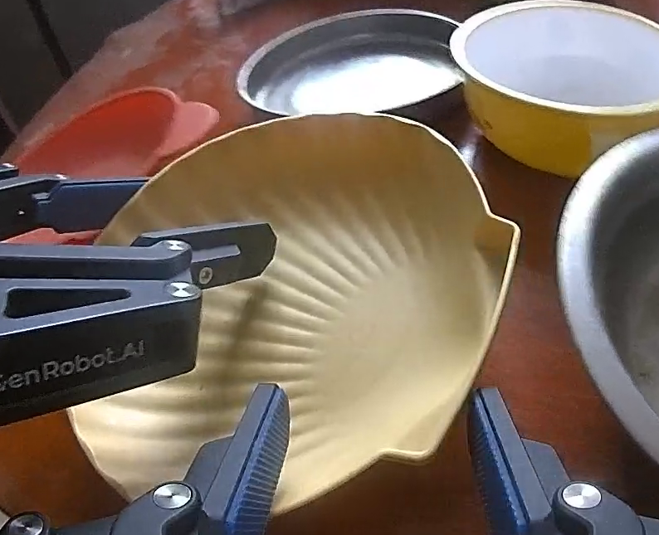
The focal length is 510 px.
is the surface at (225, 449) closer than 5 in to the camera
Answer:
yep
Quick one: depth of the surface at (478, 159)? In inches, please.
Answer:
Close to 8.8 in.
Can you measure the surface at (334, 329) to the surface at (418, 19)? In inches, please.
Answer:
It comes to 9.2 in.
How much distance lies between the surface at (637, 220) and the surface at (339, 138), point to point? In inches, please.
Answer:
Around 4.3 in, point to point.
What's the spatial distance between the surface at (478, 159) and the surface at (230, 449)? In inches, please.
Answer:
Around 7.0 in, point to point.
